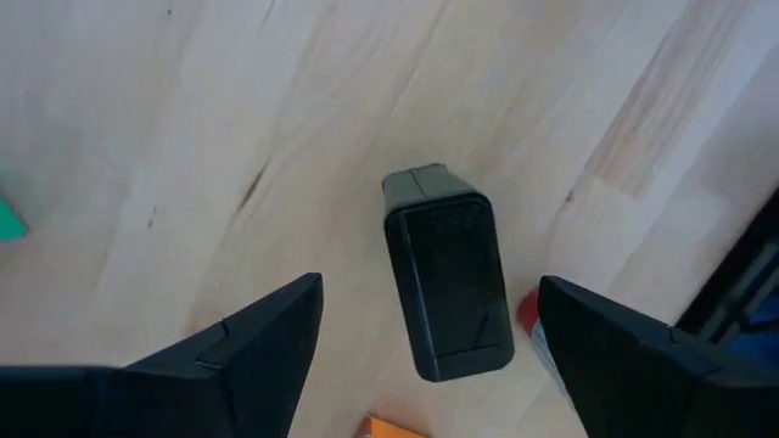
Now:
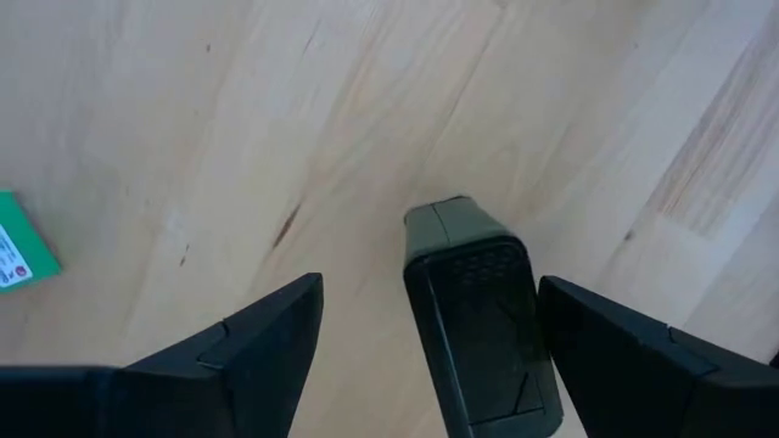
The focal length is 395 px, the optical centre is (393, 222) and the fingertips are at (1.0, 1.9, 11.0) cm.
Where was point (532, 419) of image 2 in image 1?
[488, 352]
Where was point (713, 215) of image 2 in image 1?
[642, 179]
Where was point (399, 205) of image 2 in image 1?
[361, 164]
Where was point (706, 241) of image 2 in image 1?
[636, 202]
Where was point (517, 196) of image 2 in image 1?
[471, 157]
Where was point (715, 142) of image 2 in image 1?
[646, 109]
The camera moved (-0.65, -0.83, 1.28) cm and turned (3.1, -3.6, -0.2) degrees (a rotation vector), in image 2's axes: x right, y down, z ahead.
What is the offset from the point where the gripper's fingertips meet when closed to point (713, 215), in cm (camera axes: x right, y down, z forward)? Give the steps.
Same point in image 1: (642, 179)
Lens distortion: small
Without the rotation = (642, 179) rotated by (-3.1, 3.6, 0.2) degrees = (677, 200)
Shift in x = 677 - 713 = -36 px
Pixels from centre = 677 - 393 = 284 px
Depth = (focal length * move right - pixels from centre * move ahead) / shift = (395 * (-0.65) - 284 * 1.28) / (-36) = (-256.75 - 363.52) / (-36) = -620.27 / (-36) = 17.2 cm
Right of the camera ~ 14.2 cm
Down from the camera ~ -0.3 cm
From the fingertips = (right, down, depth) - fingertips = (14.2, -0.3, 17.2) - (1.0, 1.9, 11.0) = (13.2, -2.2, 6.2) cm
Between the fingers? no
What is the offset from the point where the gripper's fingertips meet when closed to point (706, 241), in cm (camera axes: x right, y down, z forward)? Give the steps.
Same point in image 1: (636, 202)
Lens distortion: small
Without the rotation = (636, 202) rotated by (-3.1, 3.6, 0.2) degrees = (671, 224)
Shift in x = 671 - 706 = -35 px
Pixels from centre = 671 - 393 = 278 px
Depth = (focal length * move right - pixels from centre * move ahead) / shift = (395 * (-0.65) - 278 * 1.28) / (-35) = (-256.75 - 355.84) / (-35) = -612.59 / (-35) = 17.5 cm
Right of the camera ~ 14.1 cm
Down from the camera ~ 0.8 cm
From the fingertips = (right, down, depth) - fingertips = (14.1, 0.8, 17.5) - (1.0, 1.9, 11.0) = (13.1, -1.1, 6.5) cm
Between the fingers? no
